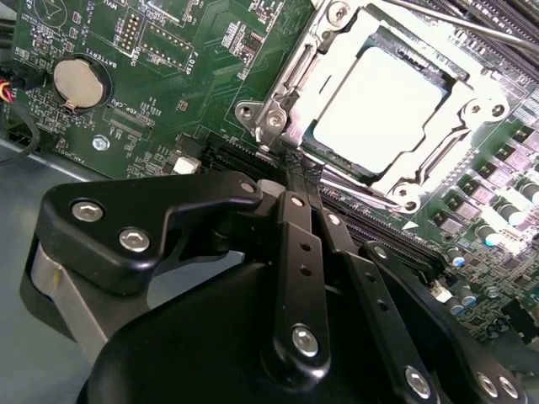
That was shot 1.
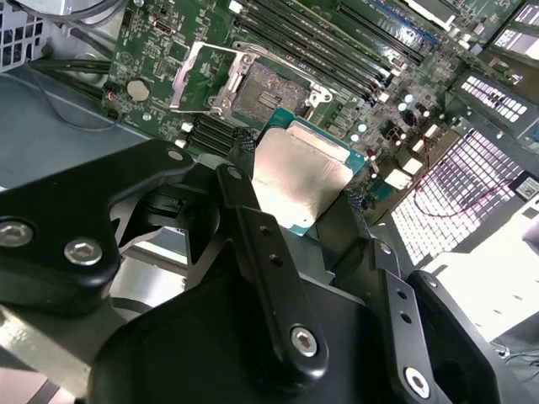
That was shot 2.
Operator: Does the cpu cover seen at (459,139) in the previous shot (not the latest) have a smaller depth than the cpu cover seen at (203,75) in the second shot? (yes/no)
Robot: yes
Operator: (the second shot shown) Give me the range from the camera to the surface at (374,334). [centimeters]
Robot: roughly 8.2 cm
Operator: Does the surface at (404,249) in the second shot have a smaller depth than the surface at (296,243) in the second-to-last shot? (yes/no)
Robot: no
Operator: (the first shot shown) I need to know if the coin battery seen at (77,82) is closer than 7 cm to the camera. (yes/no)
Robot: no
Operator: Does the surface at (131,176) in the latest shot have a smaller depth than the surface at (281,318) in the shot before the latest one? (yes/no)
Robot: no
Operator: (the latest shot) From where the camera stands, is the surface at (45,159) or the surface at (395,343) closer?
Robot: the surface at (395,343)
